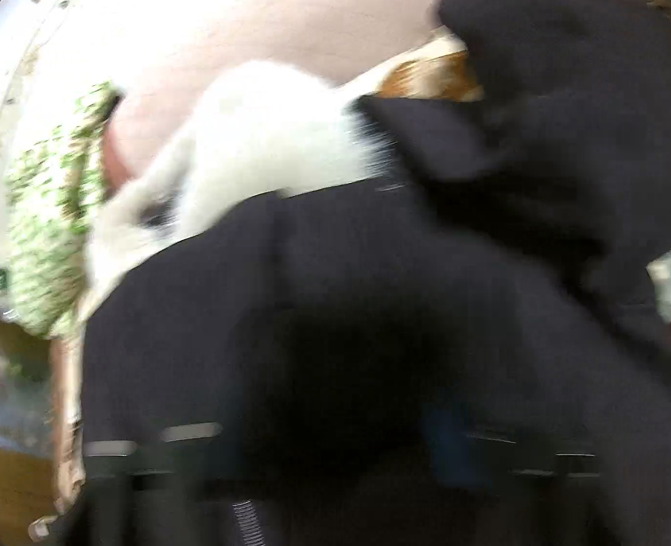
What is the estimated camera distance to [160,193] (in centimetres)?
27.4

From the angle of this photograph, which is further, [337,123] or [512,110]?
[337,123]

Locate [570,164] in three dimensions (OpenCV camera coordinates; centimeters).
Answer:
(6.9, -3.4, 6.4)

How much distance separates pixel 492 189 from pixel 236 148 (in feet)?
0.490

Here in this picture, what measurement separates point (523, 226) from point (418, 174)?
0.182 ft

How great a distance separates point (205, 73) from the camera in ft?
0.972

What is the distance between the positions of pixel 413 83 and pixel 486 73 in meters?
0.156

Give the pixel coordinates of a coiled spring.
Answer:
[247, 537]

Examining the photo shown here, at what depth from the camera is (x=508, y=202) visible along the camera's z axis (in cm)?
9.5

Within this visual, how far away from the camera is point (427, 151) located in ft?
0.418

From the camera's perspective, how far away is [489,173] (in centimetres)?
9.6

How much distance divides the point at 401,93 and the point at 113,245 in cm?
32.0

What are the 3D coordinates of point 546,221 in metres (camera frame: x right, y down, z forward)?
(0.073, -0.019, 0.084)

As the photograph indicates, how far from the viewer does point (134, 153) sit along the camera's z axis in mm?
347

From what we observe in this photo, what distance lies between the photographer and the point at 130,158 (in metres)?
0.351

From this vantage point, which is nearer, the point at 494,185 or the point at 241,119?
the point at 494,185

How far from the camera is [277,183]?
0.157 m

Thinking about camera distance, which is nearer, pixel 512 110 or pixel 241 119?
pixel 512 110
